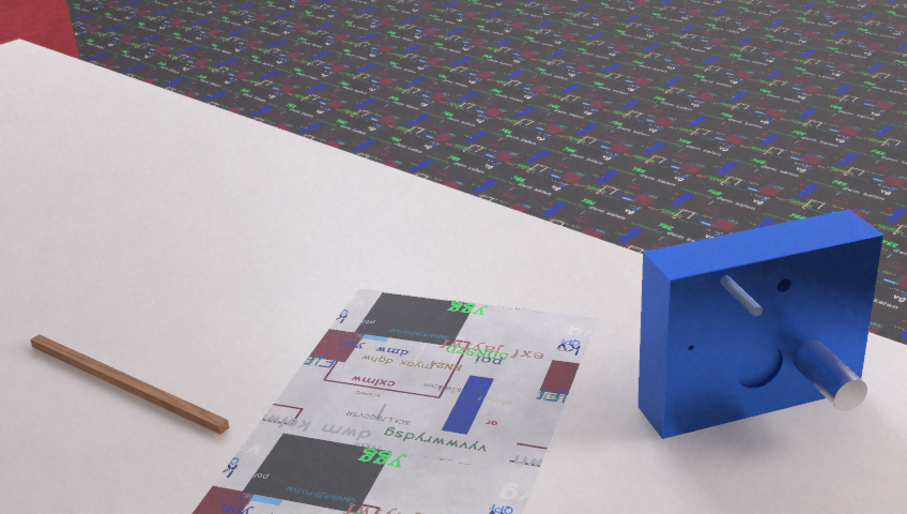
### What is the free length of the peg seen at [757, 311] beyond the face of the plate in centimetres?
4.1

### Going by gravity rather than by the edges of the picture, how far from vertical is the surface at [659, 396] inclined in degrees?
0

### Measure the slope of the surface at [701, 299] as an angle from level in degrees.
90

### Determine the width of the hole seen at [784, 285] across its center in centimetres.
1.0

